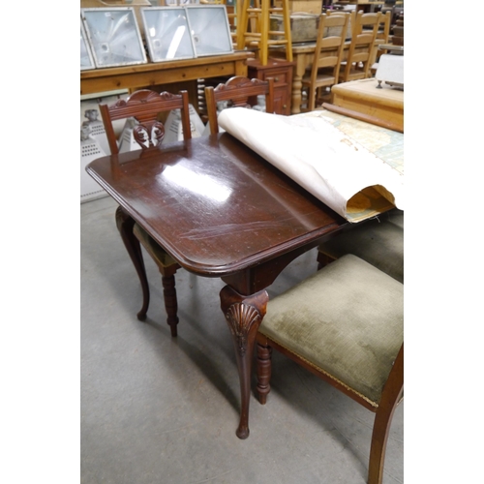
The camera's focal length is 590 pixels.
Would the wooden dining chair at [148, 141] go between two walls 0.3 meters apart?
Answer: no
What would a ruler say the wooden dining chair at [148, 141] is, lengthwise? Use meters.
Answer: 1.04 meters
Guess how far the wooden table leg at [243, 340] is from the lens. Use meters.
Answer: 1.89 meters
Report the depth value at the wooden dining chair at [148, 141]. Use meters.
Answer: 2.55 meters
